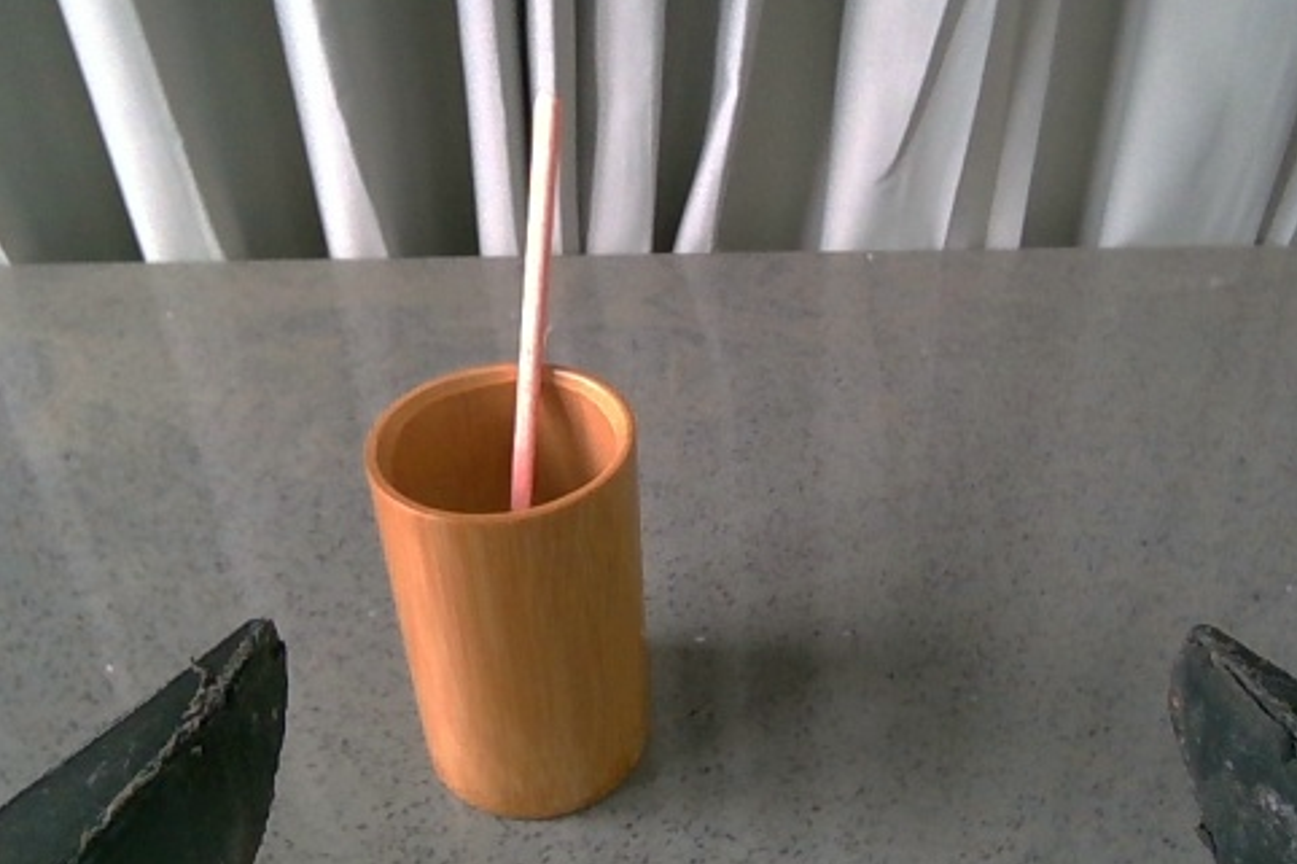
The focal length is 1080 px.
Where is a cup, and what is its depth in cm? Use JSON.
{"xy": [517, 601], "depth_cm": 30.2}
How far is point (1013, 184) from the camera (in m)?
0.686
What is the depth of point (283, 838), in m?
0.354
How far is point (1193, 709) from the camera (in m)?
0.097
